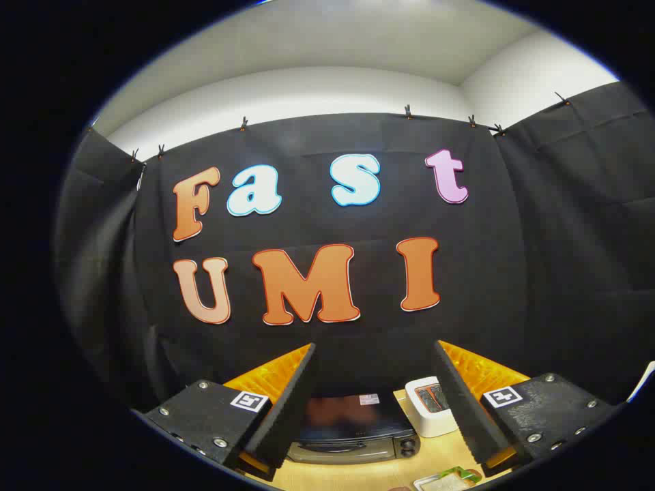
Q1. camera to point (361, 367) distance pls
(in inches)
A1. 29 inches

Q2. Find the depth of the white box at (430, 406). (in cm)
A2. 38 centimetres

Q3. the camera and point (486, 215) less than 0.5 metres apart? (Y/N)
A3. N

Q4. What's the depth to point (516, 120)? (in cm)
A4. 78 centimetres

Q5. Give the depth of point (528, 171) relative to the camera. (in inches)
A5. 28 inches

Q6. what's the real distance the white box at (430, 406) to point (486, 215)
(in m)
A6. 0.89 metres

